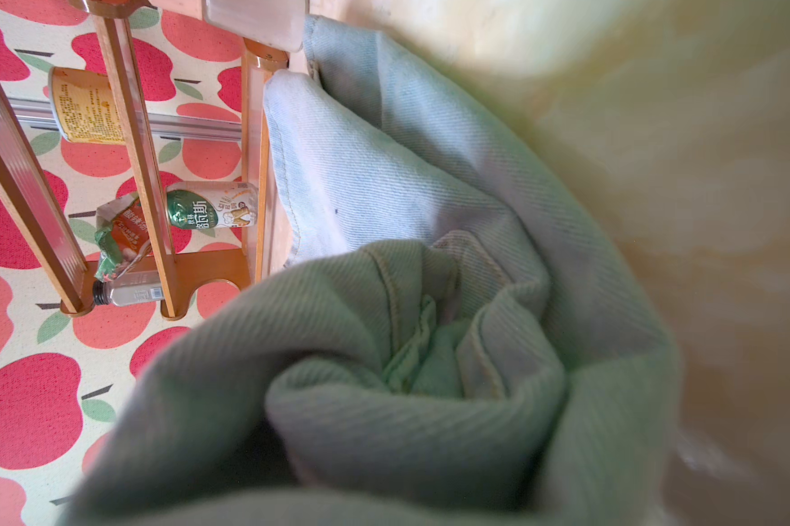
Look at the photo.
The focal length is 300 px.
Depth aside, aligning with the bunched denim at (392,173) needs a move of 0.5 centimeters left and 6.3 centimeters up.
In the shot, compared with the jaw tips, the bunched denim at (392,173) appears higher.
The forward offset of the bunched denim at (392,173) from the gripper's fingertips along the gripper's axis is 4.2 centimeters.
